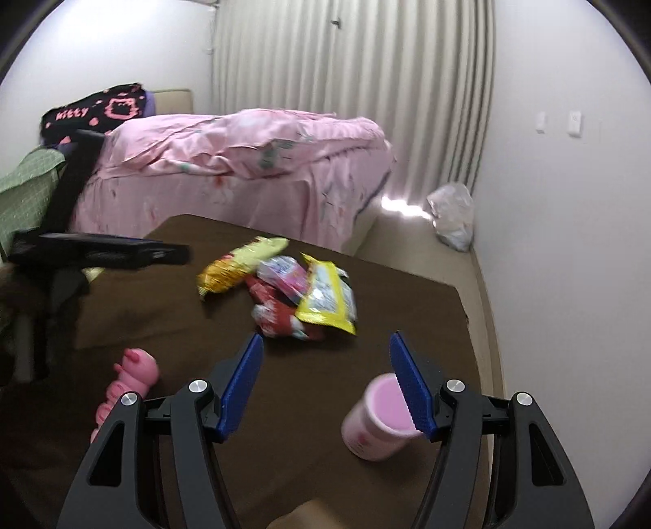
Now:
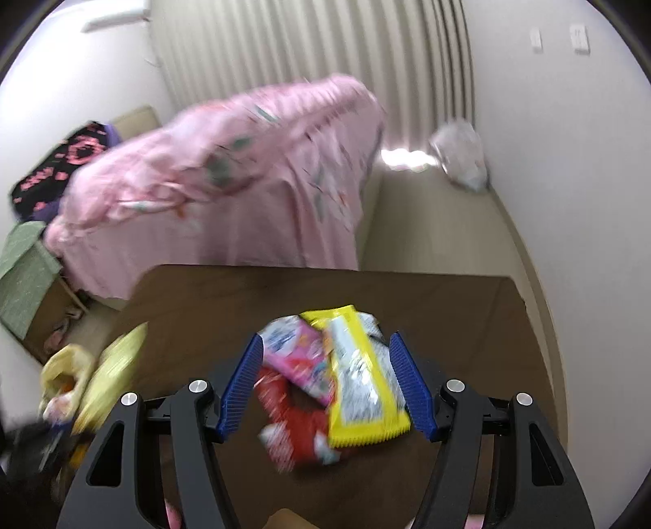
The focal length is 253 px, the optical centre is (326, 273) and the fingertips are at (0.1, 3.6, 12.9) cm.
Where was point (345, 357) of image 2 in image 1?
[321, 282]
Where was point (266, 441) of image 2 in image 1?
[256, 313]
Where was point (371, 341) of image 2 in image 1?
[340, 279]
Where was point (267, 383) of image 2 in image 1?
[263, 287]
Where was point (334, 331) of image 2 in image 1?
[317, 270]
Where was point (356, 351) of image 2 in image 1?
[328, 281]
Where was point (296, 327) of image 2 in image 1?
[292, 265]
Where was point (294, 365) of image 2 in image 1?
[287, 285]
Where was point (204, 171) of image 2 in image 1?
[258, 154]
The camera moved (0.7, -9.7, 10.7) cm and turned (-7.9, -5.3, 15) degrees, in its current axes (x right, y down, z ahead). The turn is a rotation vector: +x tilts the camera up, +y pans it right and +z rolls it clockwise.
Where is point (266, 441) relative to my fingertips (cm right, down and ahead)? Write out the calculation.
In image 1: (256, 313)
Lens distortion: too large to triangulate
Estimated depth ~ 14.2 cm
Right of the camera ~ -4.1 cm
Down from the camera ~ 11.6 cm
Offset = (right, down, depth) - fingertips = (-4.1, 11.6, 14.2) - (0.1, 3.6, 12.9) = (-4.2, 8.0, 1.3) cm
If I closed now, would that point be between the fingertips? no
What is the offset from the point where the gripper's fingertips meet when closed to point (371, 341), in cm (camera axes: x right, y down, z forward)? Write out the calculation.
In image 1: (340, 279)
Lens distortion: small
Corrected for the turn = (340, 279) rotated by (7.9, 5.3, -15) degrees = (360, 237)
Shift in y = 237 - 341 = -104 px
Pixels from centre = 237 - 273 = -36 px
Depth = (focal length * move down - pixels from centre * move ahead) / shift = (253 * (-9.7) - (-36) * 10.7) / (-104) = (-2454.1 - (-385.2)) / (-104) = -2068.9 / (-104) = 19.9 cm
Right of the camera ~ 3.7 cm
Down from the camera ~ 5.5 cm
Offset = (right, down, depth) - fingertips = (3.7, 5.5, 19.9) - (0.1, 3.6, 12.9) = (3.6, 1.9, 7.0) cm
If I closed now, would that point be between the fingertips? no
